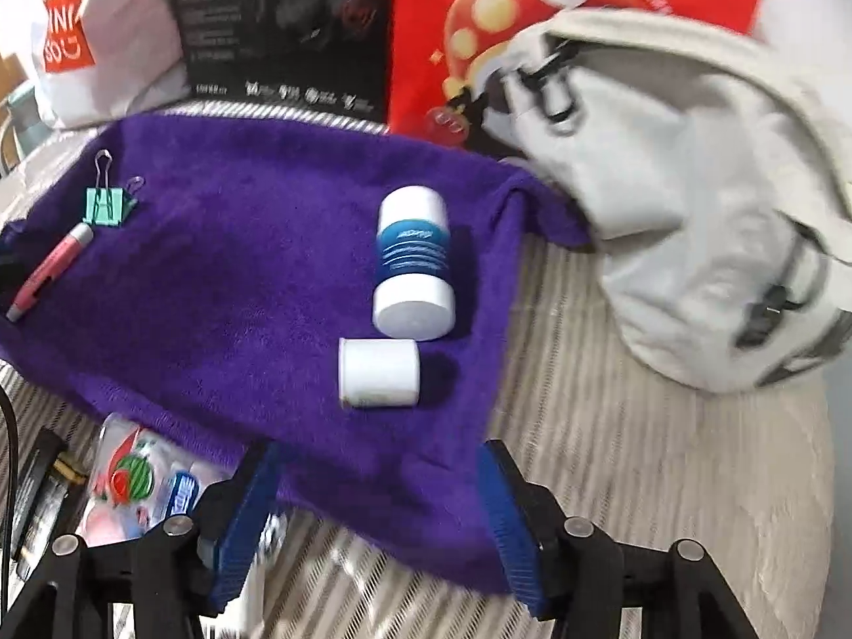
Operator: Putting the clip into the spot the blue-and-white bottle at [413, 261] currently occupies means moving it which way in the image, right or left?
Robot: Right.
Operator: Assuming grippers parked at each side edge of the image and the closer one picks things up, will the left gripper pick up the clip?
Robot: Yes.
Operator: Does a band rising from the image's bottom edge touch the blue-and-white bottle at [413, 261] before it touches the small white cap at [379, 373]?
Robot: No.
